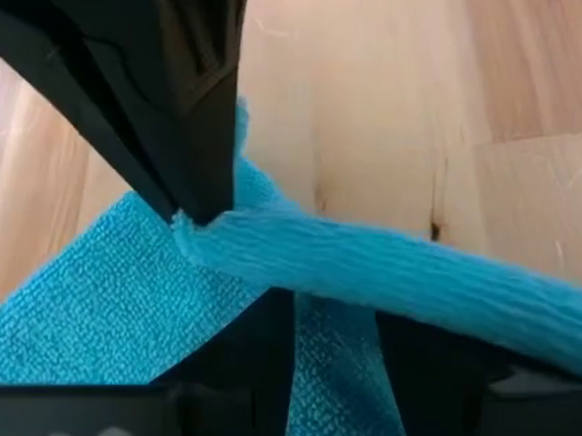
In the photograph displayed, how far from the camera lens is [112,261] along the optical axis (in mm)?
140

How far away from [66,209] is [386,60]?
5.07 inches

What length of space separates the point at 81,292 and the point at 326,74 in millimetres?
109

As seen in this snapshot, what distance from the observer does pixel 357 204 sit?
0.434ft

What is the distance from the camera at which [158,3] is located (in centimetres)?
7.0

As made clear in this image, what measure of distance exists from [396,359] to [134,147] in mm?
72

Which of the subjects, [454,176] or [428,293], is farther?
[454,176]

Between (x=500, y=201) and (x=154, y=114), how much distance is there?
0.305ft

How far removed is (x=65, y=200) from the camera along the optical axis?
16.7cm

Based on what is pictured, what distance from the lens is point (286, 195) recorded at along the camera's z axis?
0.140m

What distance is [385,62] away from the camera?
14.7 centimetres

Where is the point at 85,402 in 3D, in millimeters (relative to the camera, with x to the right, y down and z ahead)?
(-17, 15, 35)

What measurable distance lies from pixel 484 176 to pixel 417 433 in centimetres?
7.5

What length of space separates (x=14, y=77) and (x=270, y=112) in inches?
5.36

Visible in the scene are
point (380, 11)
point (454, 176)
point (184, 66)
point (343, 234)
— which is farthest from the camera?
point (380, 11)

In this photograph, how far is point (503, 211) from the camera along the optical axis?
119mm

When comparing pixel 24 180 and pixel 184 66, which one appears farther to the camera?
pixel 24 180

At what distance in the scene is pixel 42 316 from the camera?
0.139 metres

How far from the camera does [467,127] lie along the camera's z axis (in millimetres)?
131

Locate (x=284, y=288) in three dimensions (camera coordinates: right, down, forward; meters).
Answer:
(-0.002, 0.016, 0.101)

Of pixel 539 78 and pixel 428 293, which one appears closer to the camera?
pixel 428 293

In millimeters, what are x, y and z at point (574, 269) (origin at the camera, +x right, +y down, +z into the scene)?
(72, 13, 109)

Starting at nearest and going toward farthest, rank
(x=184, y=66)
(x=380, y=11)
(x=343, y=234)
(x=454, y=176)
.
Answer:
(x=184, y=66) < (x=343, y=234) < (x=454, y=176) < (x=380, y=11)
